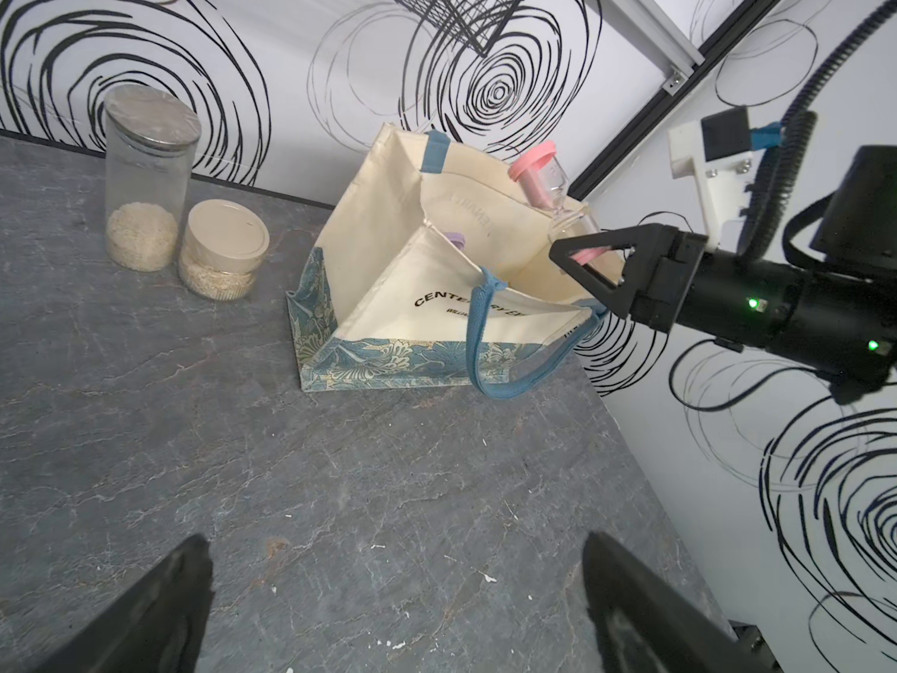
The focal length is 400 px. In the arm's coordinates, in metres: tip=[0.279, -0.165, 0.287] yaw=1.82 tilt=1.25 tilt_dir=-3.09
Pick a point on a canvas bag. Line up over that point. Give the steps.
Canvas bag: pixel (389, 324)
Going straight down, the gripper lands at: (187, 645)
Gap right in the picture ≈ 0.096 m
Gap up in the picture ≈ 0.238 m
Picture right, in the arm's axes = (cos(yaw), sin(yaw)) = (cos(1.82), sin(1.82)) = (-0.247, 0.969)
Picture up, in the arm's axes = (-sin(yaw), cos(yaw)) = (-0.969, -0.247)
Move = gap right × picture right + gap up × picture up = 0.096 × (-0.247, 0.969) + 0.238 × (-0.969, -0.247) = (-0.254, 0.034) m
Goal = tip + move = (0.279, -0.165) + (-0.254, 0.034) = (0.025, -0.131) m
Distance to move = √((-0.254)² + 0.034²) = 0.256 m
Lined up before moving (within 0.02 m)? 0.256 ≥ 0.02, so no
